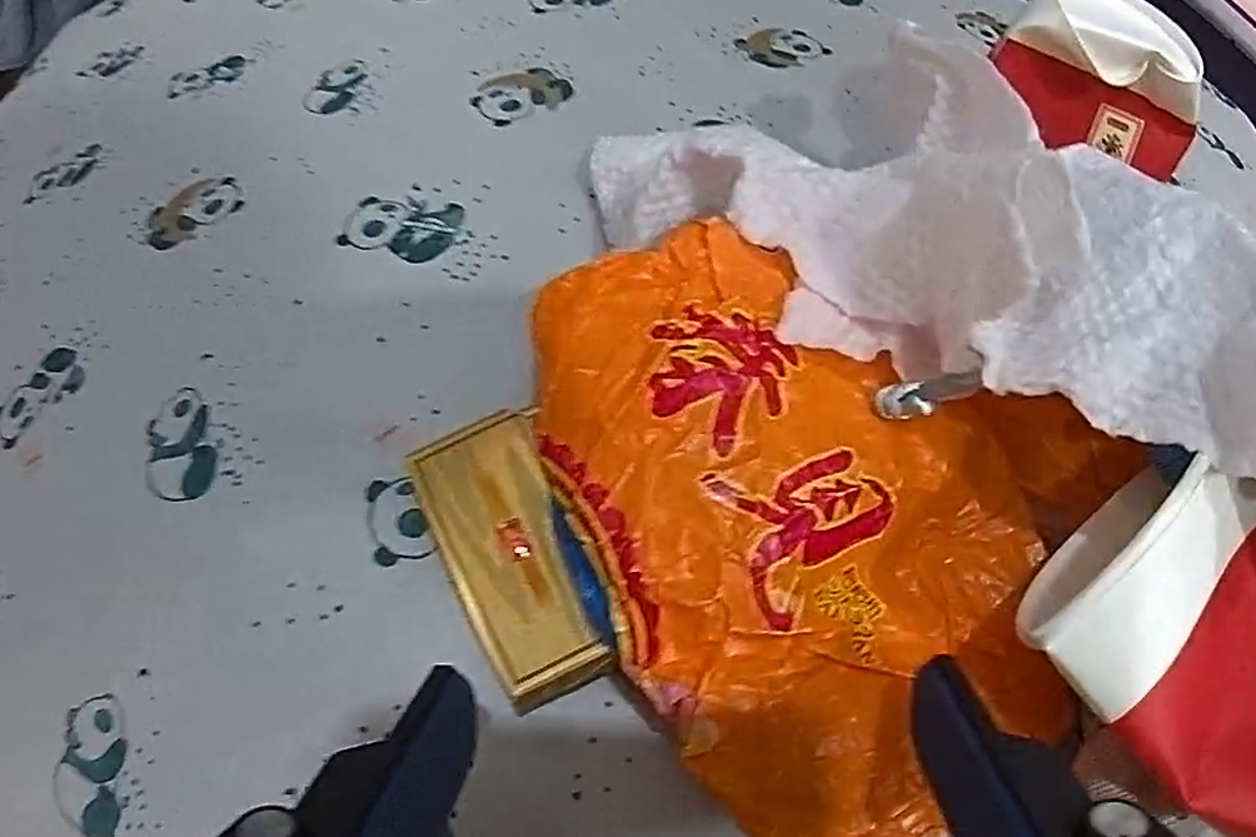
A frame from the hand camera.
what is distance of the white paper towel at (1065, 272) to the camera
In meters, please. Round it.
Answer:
0.13 meters
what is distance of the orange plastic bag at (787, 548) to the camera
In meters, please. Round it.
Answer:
0.13 meters
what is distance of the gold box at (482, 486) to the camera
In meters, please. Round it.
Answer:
0.15 meters
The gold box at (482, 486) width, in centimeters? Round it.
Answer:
2 centimeters
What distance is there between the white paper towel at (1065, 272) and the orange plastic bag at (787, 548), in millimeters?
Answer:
72 millimeters
